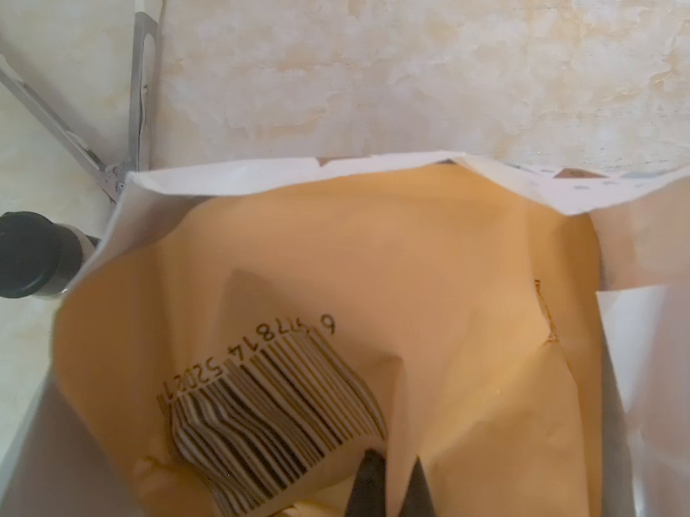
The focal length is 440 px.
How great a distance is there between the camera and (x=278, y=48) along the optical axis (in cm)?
35.5

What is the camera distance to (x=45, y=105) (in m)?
0.35

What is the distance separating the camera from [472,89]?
348mm

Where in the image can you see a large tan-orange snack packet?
[429,279]

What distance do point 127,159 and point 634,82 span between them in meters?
0.41

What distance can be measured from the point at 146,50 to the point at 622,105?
382 millimetres

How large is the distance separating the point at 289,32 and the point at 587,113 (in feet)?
0.83

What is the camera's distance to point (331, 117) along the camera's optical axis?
34.9cm

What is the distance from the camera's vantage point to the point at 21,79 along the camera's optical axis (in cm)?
35.1

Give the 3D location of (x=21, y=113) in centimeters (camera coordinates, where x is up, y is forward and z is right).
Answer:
(10.5, 35.5, -24.4)

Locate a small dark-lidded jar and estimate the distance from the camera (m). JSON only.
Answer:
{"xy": [20, 256], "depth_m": 0.237}

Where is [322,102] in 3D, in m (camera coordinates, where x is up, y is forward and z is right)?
(0.118, 0.350, -0.017)

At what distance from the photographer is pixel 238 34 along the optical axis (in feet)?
1.17

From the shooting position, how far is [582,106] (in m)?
0.34

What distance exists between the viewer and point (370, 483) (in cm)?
8.4

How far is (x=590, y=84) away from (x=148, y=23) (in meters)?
0.36
